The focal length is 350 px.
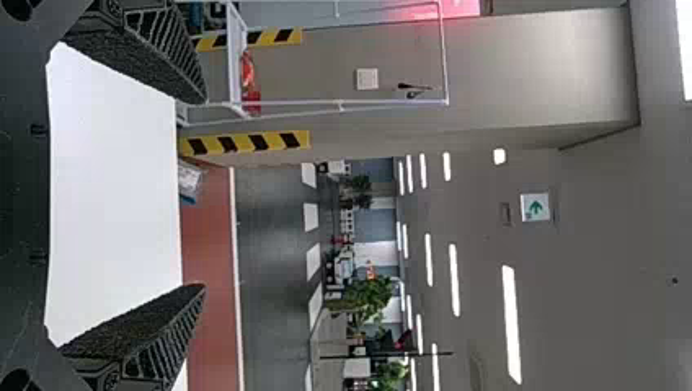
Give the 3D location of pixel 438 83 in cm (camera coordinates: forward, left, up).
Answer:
(204.5, -53.3, 64.0)

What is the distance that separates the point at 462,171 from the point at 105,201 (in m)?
5.549

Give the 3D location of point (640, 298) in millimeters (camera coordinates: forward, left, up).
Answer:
(2074, -1745, -623)

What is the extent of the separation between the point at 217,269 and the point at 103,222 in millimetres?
2432

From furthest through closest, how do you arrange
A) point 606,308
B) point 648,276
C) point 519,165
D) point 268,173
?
point 268,173
point 519,165
point 606,308
point 648,276

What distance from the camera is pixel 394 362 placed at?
11.980 metres

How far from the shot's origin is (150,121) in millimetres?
491

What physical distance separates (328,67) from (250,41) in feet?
1.642

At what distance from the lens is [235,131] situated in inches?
82.12

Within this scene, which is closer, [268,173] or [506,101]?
[506,101]

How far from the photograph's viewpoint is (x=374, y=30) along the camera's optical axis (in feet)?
6.849

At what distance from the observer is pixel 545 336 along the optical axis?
10.507 feet

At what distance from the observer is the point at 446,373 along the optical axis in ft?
23.800

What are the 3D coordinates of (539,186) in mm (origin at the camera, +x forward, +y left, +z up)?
(3158, -1735, 68)

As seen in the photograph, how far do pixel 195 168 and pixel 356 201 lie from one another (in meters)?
7.801

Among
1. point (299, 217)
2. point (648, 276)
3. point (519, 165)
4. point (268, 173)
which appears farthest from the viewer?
point (299, 217)

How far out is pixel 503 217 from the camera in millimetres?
3954

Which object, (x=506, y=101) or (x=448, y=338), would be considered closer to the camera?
(x=506, y=101)

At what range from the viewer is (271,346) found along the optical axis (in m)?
4.026

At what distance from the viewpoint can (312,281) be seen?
23.739 feet

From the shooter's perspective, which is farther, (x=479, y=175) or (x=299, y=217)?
(x=299, y=217)

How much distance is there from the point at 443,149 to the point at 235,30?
156.9 cm

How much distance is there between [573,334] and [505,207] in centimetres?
148.8
